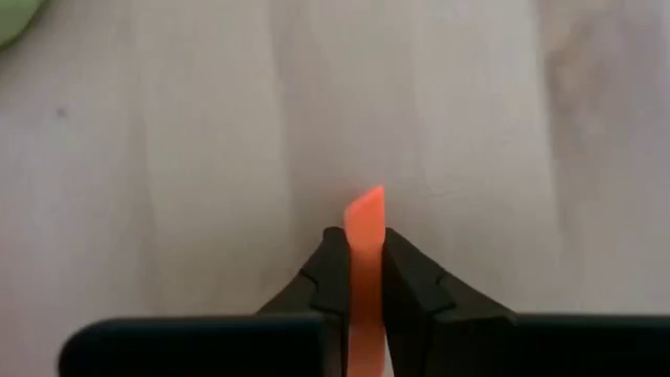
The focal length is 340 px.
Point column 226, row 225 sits 0.11 metres from the camera.
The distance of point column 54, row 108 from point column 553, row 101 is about 0.17 metres.
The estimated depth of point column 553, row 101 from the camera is 0.12 metres.
